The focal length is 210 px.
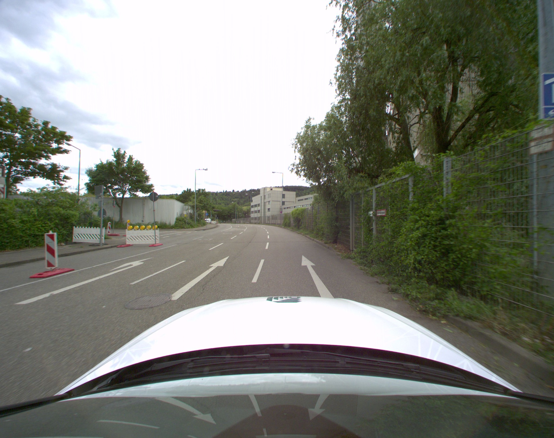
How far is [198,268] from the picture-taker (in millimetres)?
6542

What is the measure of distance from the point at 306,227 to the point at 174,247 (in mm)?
13071

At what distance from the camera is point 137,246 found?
12.8 metres

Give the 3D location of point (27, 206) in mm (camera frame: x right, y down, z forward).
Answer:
(-14409, -607, 11779)

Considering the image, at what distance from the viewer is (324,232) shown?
14.5 metres

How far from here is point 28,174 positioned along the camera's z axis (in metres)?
14.4

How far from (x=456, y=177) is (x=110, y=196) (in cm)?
3982

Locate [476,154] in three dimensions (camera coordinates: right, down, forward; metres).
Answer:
(3.17, -1.01, 3.36)

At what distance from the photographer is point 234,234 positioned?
21.8 meters

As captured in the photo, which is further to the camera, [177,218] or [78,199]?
[177,218]

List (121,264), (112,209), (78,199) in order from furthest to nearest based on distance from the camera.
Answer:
(112,209), (78,199), (121,264)

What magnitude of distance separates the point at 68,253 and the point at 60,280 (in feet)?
21.1

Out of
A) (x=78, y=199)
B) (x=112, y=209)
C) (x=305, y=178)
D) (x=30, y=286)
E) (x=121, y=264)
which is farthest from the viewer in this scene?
(x=112, y=209)

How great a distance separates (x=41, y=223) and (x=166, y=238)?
8.10m

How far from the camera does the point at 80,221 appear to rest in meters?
14.2

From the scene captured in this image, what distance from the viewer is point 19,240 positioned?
10.6m

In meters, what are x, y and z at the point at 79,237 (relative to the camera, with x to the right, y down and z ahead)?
(-13.56, 1.27, 13.94)

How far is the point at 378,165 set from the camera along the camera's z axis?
30.1 ft

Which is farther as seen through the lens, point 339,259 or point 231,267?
point 339,259

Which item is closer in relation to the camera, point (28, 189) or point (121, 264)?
point (121, 264)

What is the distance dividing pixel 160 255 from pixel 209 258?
2896 millimetres

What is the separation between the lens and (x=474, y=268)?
3495 mm

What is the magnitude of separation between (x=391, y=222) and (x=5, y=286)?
9.68 metres
